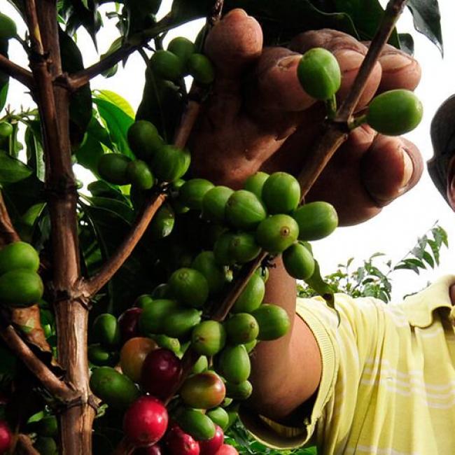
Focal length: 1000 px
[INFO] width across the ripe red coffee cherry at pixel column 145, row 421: 1.5 centimeters
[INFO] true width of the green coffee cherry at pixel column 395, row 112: 1.3 centimeters
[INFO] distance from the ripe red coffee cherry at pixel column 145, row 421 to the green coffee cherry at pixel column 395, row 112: 11.3 centimeters
